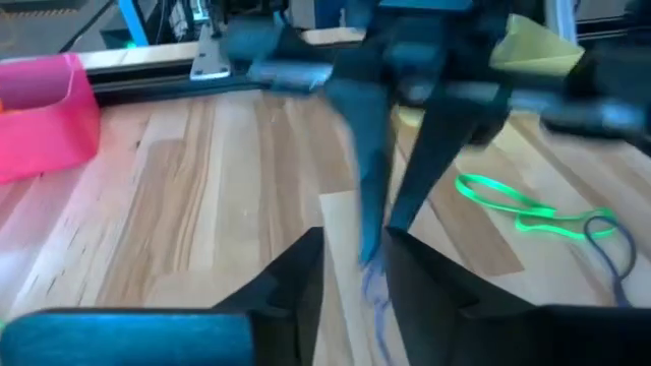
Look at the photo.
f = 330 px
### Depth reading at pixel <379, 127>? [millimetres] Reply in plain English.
That's 138 millimeters.

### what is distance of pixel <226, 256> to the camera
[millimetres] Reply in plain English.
246 millimeters, roughly.

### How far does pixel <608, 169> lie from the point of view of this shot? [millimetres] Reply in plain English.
I'd say 300 millimeters.

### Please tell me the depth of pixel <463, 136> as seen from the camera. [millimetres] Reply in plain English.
Roughly 129 millimeters.

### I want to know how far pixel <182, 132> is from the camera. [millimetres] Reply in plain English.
Pixel <182, 132> sits about 363 millimeters away.

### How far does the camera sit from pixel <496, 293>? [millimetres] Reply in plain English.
Roughly 63 millimeters from the viewpoint.

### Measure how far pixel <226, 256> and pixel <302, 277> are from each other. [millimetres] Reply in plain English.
~193 millimeters

